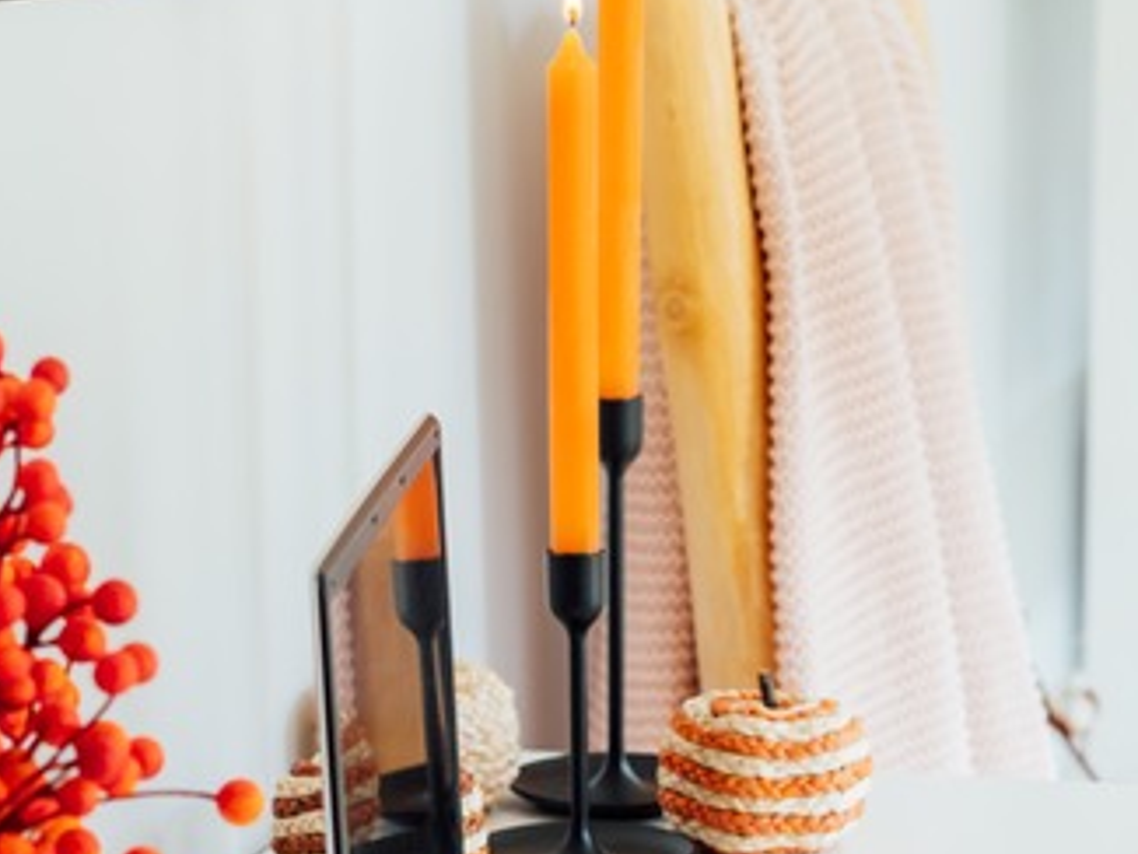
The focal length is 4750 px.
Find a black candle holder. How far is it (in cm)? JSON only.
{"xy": [618, 764], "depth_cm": 217.9}
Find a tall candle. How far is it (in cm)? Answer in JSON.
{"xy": [572, 292], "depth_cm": 202.4}
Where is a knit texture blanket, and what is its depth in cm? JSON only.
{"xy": [856, 400], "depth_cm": 243.5}
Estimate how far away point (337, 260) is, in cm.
218.2
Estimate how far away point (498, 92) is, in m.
2.355
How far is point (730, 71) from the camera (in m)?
2.338
